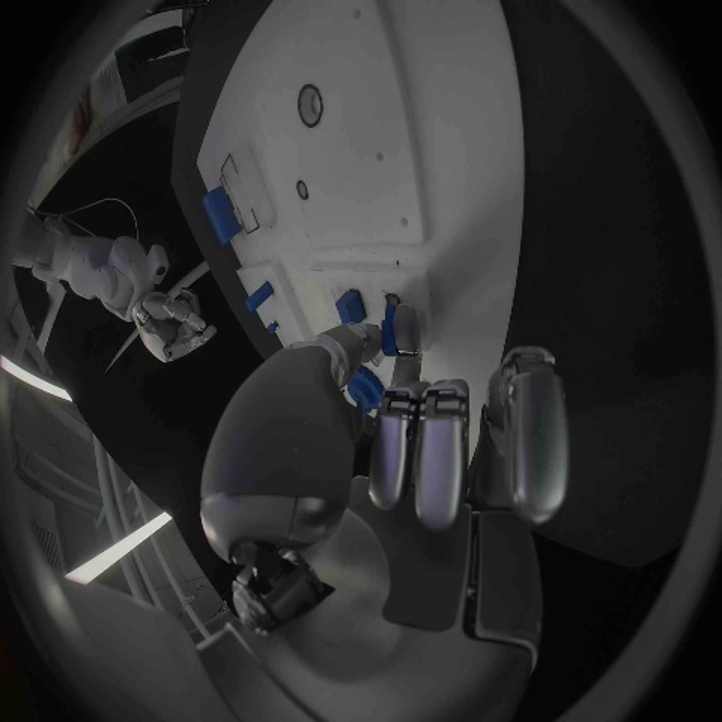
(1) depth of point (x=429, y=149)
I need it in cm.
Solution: 7.5 centimeters.
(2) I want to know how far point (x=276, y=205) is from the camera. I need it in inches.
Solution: 6.5 inches.
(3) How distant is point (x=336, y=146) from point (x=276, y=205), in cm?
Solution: 10.3 centimeters.
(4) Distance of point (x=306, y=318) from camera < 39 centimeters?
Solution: Yes.
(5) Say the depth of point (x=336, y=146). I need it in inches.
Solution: 3.6 inches.
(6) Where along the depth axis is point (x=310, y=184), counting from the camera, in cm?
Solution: 11.8 centimeters.
